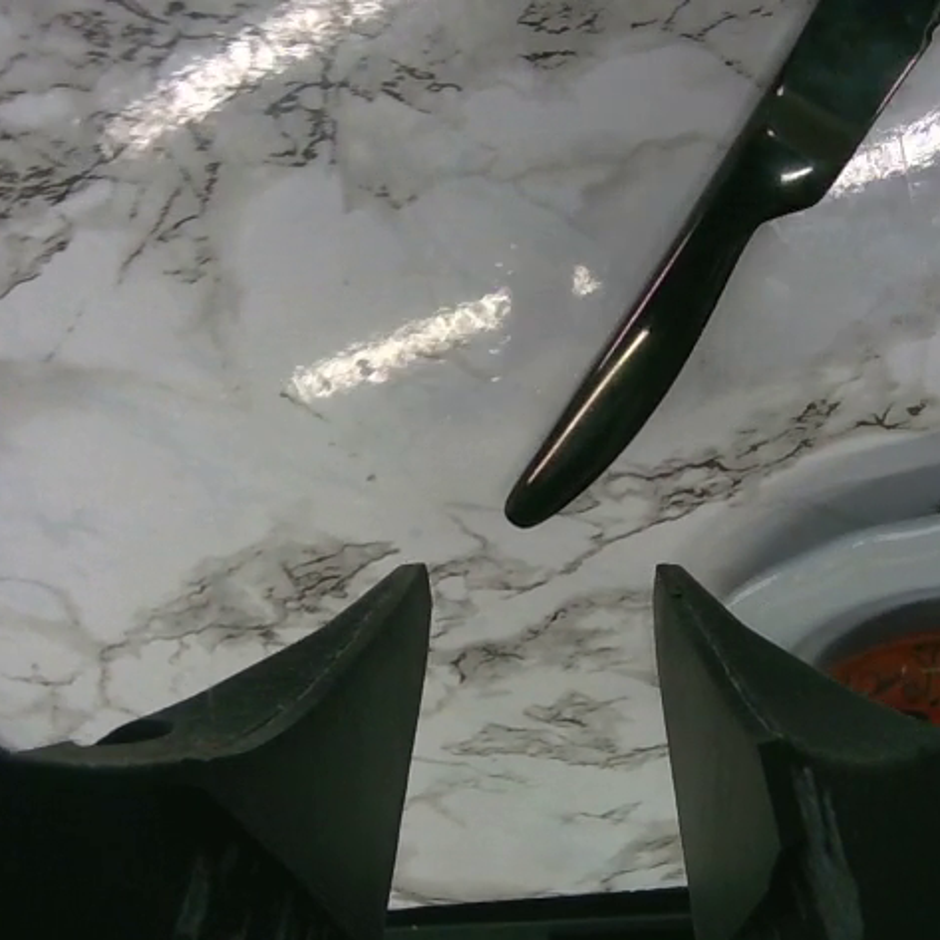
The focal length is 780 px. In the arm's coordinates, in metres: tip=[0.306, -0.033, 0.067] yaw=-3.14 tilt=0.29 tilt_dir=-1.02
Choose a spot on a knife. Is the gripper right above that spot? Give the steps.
Knife: pixel (855, 50)
Where the gripper would land: (575, 450)
Offset right in the image ≈ 0.047 m
Offset up in the image ≈ 0.086 m
Image right, in the arm's axes = (cos(yaw), sin(yaw)) = (cos(-3.14), sin(-3.14)) = (-1.000, -0.002)
Image up, in the arm's axes = (-sin(yaw), cos(yaw)) = (0.002, -1.000)
Move = offset right · image right + offset up · image up = 0.047 · (-1.000, -0.002) + 0.086 · (0.002, -1.000) = (-0.047, -0.086) m
Target = tip + move = (0.306, -0.033) + (-0.047, -0.086) = (0.259, -0.119) m
Distance to move = √((-0.047)² + (-0.086)²) = 0.098 m
Lined up (within 0.02 m)? 0.098 ≥ 0.02, so no
